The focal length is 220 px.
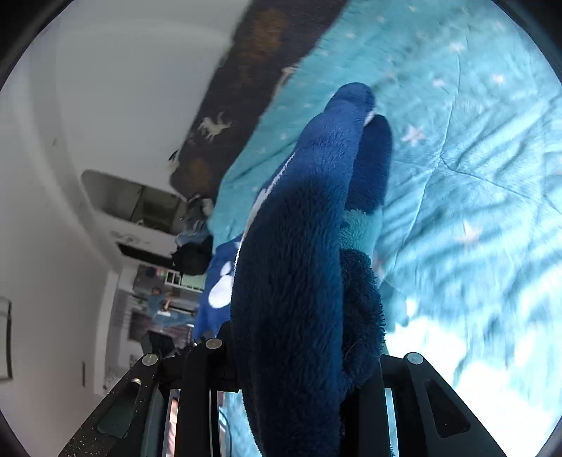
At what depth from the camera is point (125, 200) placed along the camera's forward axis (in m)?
2.52

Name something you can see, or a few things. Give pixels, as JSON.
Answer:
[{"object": "fleece", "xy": [295, 253]}, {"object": "white wall", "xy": [88, 105]}, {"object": "quilt", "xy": [474, 183]}]

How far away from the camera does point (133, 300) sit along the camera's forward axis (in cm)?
357.6

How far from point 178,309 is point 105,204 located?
216.3 centimetres

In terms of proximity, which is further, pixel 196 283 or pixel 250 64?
pixel 196 283

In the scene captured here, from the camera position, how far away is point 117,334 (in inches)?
128.88

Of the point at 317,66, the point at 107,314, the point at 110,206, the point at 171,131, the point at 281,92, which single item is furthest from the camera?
the point at 107,314

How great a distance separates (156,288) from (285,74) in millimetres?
3706

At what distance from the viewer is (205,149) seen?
111.3 cm

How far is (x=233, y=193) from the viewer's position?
39.39 inches

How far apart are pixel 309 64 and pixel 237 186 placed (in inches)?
24.45

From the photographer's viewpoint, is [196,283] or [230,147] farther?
[196,283]

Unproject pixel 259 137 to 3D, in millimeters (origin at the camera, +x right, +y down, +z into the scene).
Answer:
(-82, -395, 734)

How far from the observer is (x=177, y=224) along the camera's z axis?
2.96 m

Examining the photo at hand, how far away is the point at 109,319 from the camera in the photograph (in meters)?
3.03

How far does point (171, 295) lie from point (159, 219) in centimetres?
135.3

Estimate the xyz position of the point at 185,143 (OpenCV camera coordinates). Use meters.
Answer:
(-0.623, -0.656, 1.195)

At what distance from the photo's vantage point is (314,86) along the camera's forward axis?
1.596 feet
